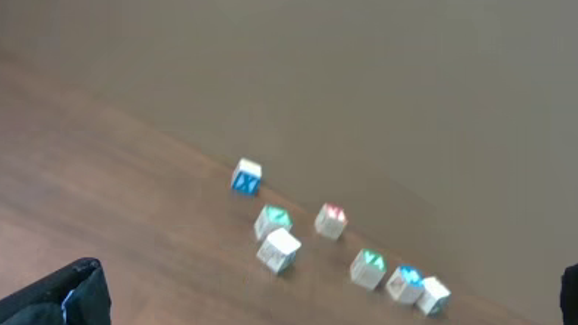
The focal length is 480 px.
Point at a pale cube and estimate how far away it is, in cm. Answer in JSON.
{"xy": [278, 247], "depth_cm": 49.6}
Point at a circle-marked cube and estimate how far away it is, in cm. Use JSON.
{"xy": [366, 269], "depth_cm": 56.0}
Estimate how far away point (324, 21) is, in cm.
60.1
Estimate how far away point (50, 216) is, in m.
0.41
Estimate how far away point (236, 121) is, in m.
0.64
